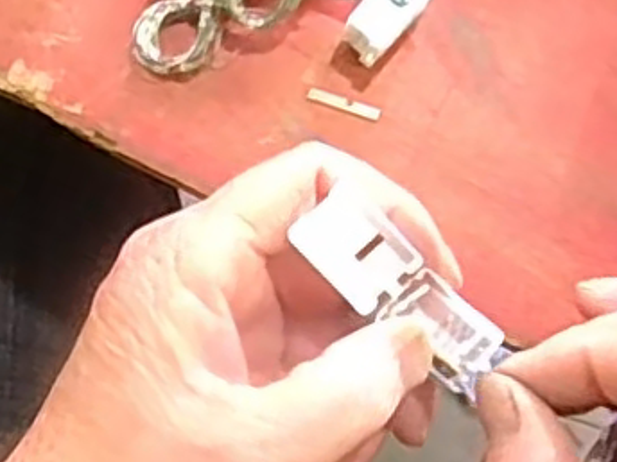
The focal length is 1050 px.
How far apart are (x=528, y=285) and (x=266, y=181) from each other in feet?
0.334

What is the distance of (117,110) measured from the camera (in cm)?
30.9

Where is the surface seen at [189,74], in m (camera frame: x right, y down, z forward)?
(-0.036, -0.047, 0.310)

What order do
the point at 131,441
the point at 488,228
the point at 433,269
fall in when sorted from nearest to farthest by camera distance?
the point at 131,441 < the point at 433,269 < the point at 488,228

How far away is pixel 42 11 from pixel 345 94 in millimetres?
96

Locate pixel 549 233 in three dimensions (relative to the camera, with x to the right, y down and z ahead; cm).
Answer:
(6.9, 0.1, 30.5)

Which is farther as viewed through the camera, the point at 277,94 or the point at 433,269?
the point at 277,94

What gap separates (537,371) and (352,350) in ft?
0.133

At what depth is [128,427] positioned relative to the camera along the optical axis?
21.2 cm

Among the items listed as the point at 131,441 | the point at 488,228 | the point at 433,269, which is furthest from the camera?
the point at 488,228

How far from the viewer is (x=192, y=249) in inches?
8.86

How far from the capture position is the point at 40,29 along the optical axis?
0.313 meters

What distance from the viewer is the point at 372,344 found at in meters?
0.227

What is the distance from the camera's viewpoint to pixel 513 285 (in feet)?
0.982

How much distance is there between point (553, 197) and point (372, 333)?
0.339 ft

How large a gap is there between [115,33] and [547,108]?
0.433 feet

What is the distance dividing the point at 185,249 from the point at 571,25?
15.8 centimetres

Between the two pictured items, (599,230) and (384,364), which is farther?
(599,230)

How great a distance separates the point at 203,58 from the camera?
0.310 metres

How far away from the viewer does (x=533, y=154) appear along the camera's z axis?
31.2 centimetres

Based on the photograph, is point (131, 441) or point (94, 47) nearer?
point (131, 441)

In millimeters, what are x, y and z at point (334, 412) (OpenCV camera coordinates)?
(5, 37, 216)

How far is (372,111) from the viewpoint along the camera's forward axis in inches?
12.32
